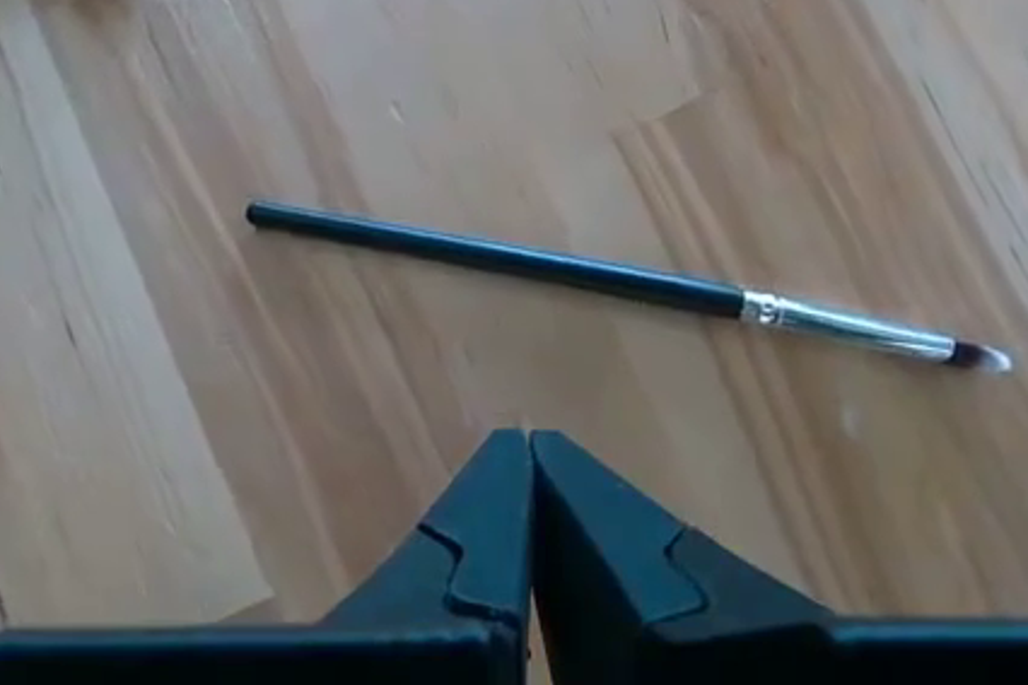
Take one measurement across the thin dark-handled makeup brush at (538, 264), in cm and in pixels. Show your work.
Actual size ~ 15.7 cm
Endpoints: (250, 206), (1010, 359)
Apparent size = sqrt((1010 - 250)**2 + (359 - 206)**2) = 775 px
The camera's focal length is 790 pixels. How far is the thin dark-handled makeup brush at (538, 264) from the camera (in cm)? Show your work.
Distance from the camera = focal length * actual size / apparent size = 790 * 15.7 / 775 = 16.0 cm
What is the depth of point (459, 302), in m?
0.17
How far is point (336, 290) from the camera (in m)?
0.17
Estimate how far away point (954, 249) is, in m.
0.16
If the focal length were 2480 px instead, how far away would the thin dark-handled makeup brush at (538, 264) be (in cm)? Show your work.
Distance from the camera = focal length * actual size / apparent size = 2480 * 15.7 / 775 = 50.2 cm
